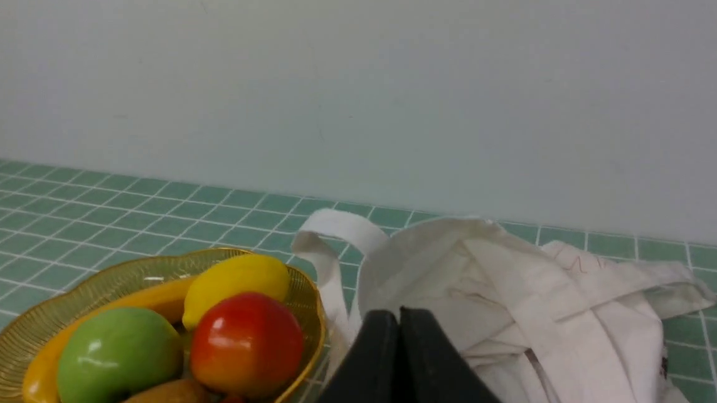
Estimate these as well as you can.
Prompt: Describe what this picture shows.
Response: A bowl of fruit and a crumpled white cloth bag sit on a green tiled surface in front of a plain pale wall, with a dark gripper at the bottom edge.

Prompt: Range to the bag located at <519, 294>?
Response: about 452 millimeters

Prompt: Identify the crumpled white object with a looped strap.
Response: It looks like a white cloth bag.

Prompt: depth of pixel <66, 400>
Response: about 362 millimeters

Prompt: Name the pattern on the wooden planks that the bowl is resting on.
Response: It's green tiles, not wooden planks.

